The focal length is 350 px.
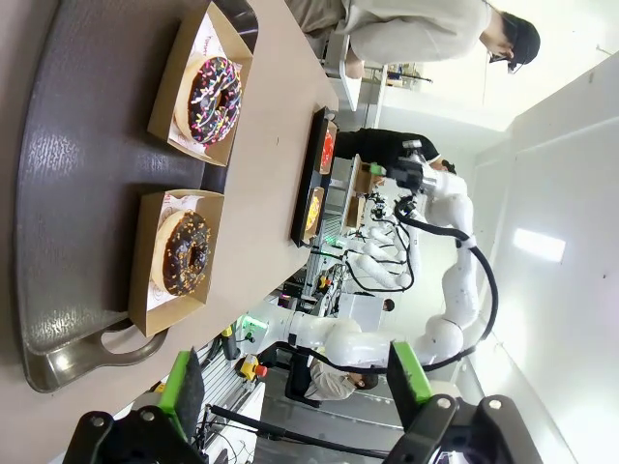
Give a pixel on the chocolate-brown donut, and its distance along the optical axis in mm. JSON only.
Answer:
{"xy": [186, 253], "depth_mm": 355}

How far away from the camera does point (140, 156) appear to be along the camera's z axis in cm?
29.8

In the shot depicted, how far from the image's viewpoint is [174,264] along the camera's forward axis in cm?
33.6

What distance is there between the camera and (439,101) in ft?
13.354

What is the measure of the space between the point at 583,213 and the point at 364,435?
152.61 inches

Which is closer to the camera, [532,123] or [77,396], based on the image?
[77,396]

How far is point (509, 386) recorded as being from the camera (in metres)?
2.746

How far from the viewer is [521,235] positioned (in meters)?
3.298

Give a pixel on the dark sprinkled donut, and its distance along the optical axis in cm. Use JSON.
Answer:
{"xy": [214, 97], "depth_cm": 32.3}

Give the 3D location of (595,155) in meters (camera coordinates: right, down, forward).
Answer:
(2.387, -0.686, 2.093)

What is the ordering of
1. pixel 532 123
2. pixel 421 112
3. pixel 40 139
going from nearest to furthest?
pixel 40 139
pixel 532 123
pixel 421 112

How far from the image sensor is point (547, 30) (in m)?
2.137

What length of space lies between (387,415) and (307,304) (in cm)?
282.6

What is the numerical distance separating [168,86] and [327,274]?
9.328 feet

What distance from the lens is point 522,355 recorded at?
2.698 meters

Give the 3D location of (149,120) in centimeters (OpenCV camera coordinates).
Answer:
(-14.0, -10.8, 28.6)

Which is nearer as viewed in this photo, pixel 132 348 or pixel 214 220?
pixel 132 348

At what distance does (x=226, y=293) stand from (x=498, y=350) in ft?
11.825

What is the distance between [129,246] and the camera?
1.013 feet
